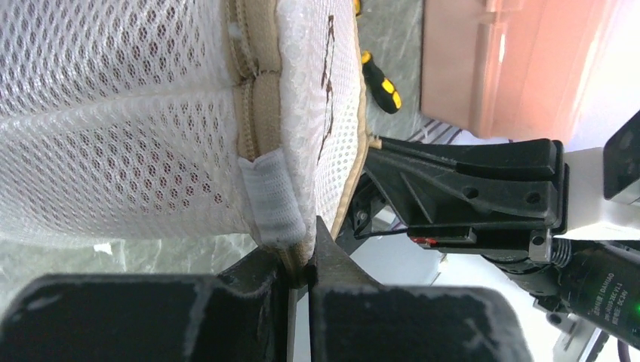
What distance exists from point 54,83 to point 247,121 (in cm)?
7.0

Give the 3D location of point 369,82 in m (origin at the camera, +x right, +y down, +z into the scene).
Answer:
(0.062, -0.124, 0.401)

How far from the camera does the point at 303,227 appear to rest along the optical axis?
0.092 meters

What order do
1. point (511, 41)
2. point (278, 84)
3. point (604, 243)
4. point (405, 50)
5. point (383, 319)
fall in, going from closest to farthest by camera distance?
1. point (383, 319)
2. point (278, 84)
3. point (604, 243)
4. point (511, 41)
5. point (405, 50)

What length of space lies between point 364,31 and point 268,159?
348 millimetres

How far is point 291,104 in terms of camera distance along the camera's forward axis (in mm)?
78

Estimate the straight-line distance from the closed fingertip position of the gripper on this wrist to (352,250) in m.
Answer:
0.383

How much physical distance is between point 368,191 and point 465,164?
275mm

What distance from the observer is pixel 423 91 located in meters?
0.512

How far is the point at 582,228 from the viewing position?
7.13 inches

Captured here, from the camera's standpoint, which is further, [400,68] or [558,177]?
[400,68]

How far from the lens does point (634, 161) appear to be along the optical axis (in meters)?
0.163

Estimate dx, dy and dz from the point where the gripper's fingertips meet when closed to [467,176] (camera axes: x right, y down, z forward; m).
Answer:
(0.100, -0.022, 0.055)

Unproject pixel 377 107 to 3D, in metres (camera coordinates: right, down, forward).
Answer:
(0.080, -0.103, 0.446)

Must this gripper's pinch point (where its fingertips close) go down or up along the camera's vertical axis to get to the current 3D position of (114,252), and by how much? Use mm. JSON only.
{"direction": "down", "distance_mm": 36}

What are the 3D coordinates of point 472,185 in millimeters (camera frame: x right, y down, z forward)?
(95, 1, 201)

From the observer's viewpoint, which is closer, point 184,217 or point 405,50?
point 184,217

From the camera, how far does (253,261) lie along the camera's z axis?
0.091 meters

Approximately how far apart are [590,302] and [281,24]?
10.45 inches

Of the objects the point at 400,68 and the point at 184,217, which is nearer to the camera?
the point at 184,217

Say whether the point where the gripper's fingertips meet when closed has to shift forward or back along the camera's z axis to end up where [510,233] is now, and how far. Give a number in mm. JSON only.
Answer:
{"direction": "forward", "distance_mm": 58}

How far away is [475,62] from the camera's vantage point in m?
0.418

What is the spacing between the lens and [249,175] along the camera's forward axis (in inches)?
3.32

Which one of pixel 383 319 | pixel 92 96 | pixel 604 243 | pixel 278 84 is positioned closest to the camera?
pixel 383 319

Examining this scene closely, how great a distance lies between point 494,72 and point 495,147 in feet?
0.854

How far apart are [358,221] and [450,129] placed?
0.309 m

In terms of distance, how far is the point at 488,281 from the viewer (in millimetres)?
990
